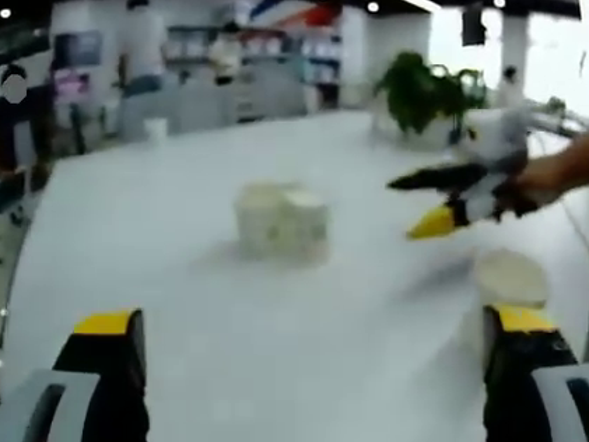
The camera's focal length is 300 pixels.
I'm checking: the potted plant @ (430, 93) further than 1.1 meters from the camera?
nope
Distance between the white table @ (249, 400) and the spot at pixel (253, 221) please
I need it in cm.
21.1 centimeters
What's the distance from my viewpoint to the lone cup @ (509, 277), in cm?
19.3 centimeters
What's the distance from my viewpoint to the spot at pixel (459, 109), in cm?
73.0 centimeters
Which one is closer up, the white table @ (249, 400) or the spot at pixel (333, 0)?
the white table @ (249, 400)
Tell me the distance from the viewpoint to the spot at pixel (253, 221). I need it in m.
0.362 meters
